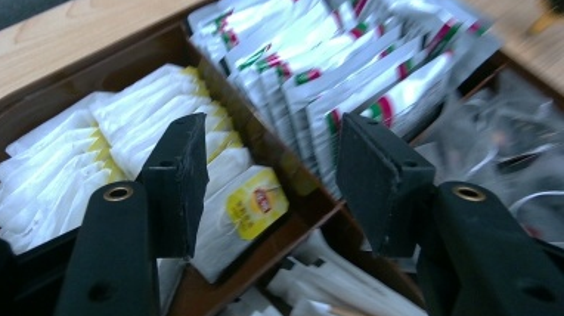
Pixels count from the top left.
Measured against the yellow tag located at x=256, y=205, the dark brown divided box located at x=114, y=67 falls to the left in the image.
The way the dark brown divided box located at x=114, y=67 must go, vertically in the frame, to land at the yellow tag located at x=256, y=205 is down.
